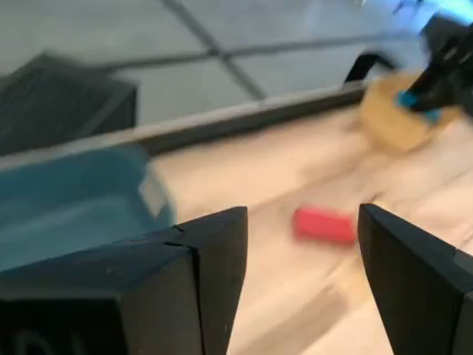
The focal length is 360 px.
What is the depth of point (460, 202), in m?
0.460
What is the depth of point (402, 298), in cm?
7.8
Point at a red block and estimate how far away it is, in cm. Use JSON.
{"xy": [318, 223], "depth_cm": 35.0}
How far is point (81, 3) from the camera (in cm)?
215.1
